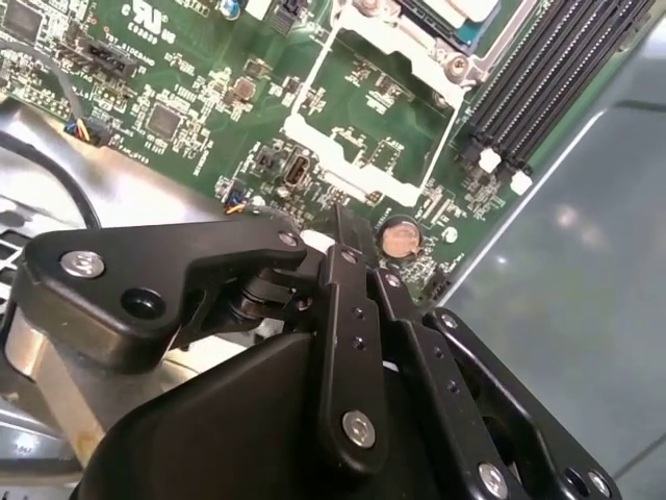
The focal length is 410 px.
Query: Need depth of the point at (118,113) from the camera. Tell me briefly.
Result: 6.8 inches from the camera.
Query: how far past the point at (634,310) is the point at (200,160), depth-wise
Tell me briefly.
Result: Around 1.9 inches, I think.
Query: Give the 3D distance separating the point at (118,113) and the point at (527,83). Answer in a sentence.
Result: That's roughly 7.0 inches.
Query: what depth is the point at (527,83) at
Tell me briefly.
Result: Around 7.2 inches.
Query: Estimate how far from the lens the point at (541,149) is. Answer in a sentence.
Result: It's roughly 7.8 inches from the lens.
